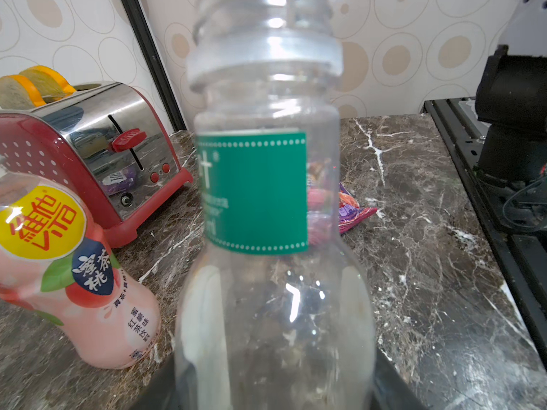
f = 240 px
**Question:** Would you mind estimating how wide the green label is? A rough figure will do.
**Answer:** 3 cm

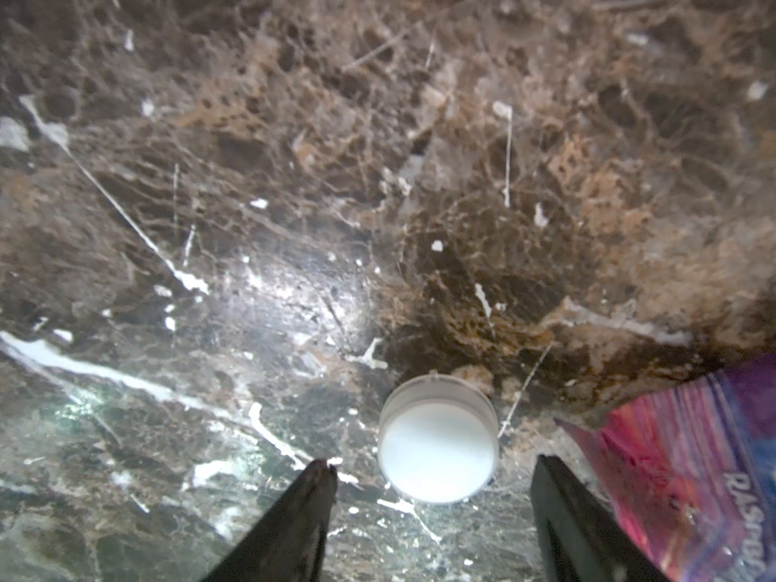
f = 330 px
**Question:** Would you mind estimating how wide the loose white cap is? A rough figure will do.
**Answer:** 4 cm

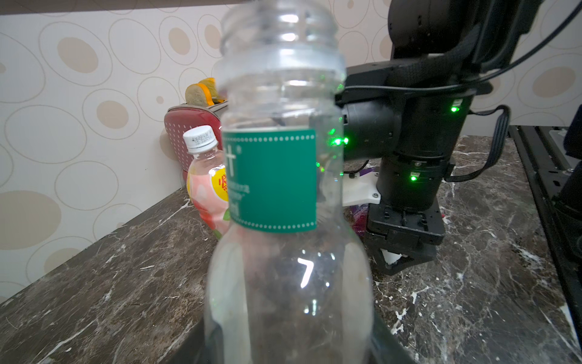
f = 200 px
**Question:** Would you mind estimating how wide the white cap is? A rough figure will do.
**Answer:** 3 cm

